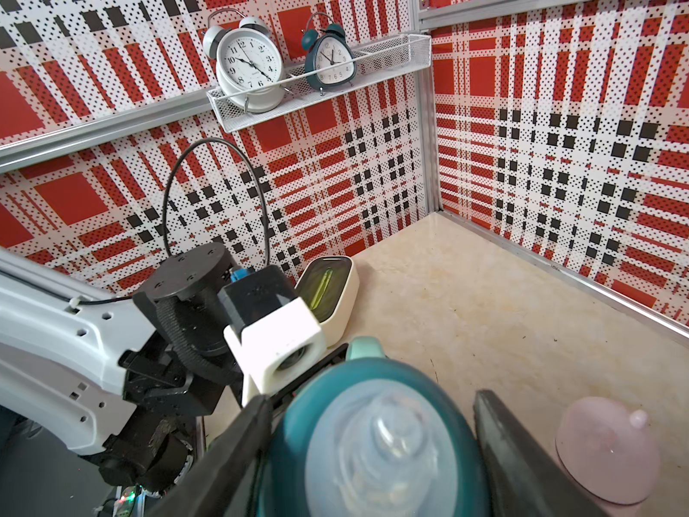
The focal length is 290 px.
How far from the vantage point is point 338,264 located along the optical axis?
2.190ft

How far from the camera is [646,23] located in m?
0.338

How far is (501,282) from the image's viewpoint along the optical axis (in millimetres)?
594

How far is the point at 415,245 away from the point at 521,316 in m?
0.313

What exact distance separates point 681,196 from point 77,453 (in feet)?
2.835

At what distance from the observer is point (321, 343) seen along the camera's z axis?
145 mm

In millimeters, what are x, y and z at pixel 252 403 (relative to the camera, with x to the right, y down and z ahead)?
(-24, 37, 82)

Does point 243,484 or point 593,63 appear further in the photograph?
point 593,63

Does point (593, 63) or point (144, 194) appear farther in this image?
point (144, 194)

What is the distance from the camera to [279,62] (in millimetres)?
496

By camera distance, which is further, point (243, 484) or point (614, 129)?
point (614, 129)

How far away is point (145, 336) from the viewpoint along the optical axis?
0.265 meters

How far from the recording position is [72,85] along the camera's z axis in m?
0.479

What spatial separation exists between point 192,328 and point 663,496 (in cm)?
51.7

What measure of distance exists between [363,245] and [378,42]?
18.61 inches

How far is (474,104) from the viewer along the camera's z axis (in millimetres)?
627

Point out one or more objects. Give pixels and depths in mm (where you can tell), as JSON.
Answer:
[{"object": "nipple", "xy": [383, 451]}, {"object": "cap", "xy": [606, 451], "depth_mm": 209}, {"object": "white clock", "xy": [249, 63], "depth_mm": 496}]

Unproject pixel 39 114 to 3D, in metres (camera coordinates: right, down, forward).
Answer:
(-0.459, -0.204, 0.480)
